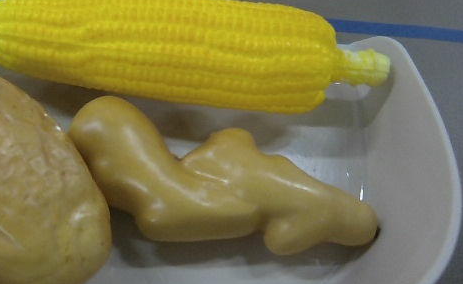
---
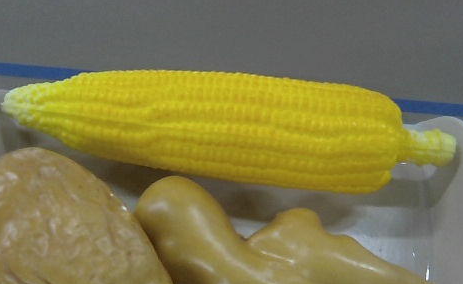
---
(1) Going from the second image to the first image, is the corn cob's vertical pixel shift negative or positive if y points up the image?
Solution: positive
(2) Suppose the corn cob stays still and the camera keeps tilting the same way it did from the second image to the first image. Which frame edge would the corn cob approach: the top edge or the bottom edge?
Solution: the top edge
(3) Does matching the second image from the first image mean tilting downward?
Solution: no
